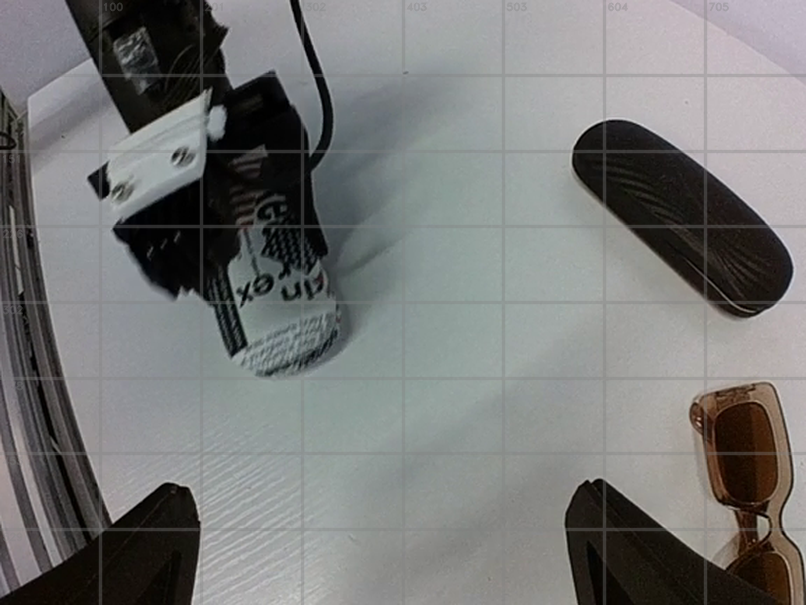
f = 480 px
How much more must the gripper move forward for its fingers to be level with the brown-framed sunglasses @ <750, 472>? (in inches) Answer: ~1.8 inches.
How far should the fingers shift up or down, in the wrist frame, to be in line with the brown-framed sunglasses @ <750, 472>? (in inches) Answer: 2.8 inches down.
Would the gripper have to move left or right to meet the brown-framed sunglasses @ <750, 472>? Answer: Right.
